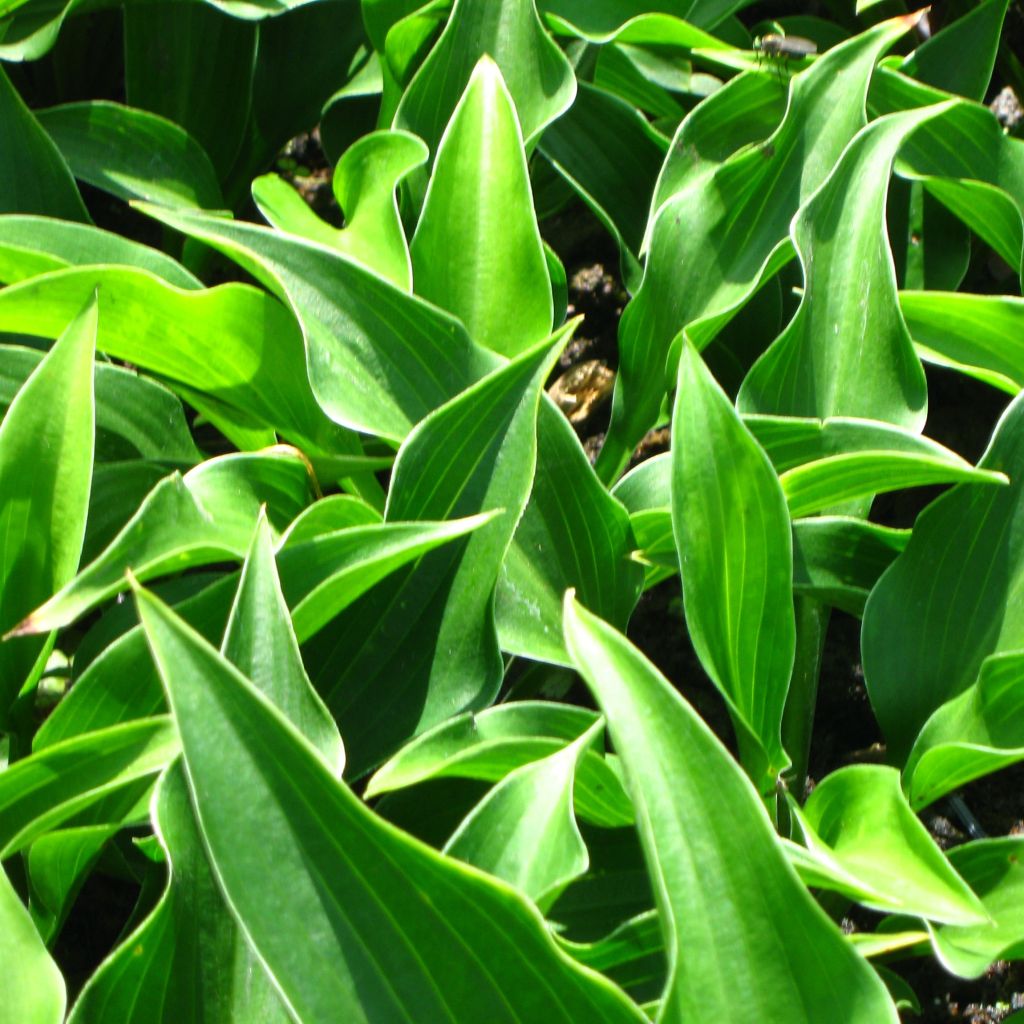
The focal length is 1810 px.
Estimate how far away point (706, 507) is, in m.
0.277
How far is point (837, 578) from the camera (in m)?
0.305
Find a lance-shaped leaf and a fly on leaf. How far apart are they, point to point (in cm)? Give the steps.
Lance-shaped leaf: at (733, 230), depth ~ 32.7 cm
Fly on leaf: at (785, 46), depth ~ 35.5 cm
Offset across the image ~ 4.3 cm
Depth offset = 35.5 - 32.7 = 2.8 cm
Distance = sqrt(offset across the image**2 + depth offset**2) = sqrt(4.3**2 + 2.8**2) = 5.1 cm
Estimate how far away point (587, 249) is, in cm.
43.0
